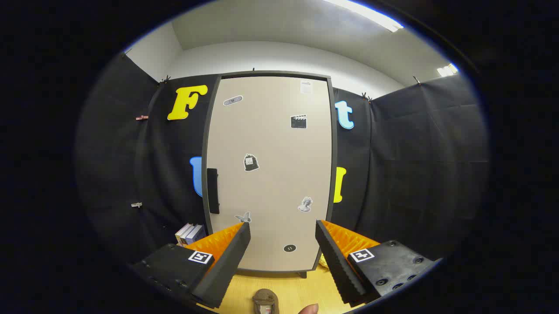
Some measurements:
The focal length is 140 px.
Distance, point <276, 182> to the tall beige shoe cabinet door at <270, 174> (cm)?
2.7

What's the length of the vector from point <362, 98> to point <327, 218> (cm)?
132.3

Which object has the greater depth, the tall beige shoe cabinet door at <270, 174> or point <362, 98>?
point <362, 98>

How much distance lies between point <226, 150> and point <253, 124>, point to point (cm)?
11.1

